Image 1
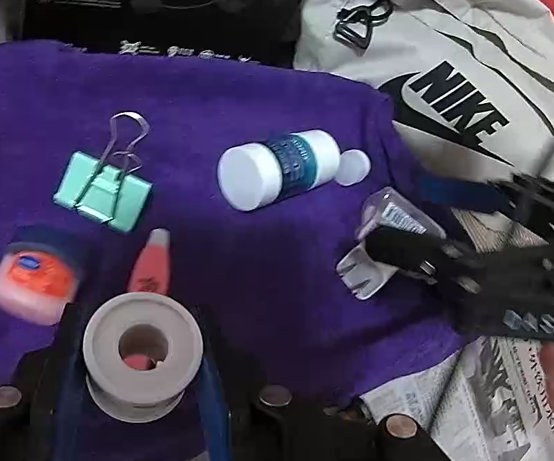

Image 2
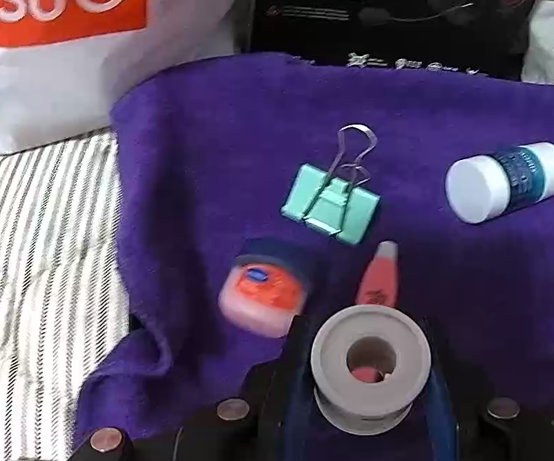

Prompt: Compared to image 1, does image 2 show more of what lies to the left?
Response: yes

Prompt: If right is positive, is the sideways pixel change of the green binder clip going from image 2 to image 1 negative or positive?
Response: negative

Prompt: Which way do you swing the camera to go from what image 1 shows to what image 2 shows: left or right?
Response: left

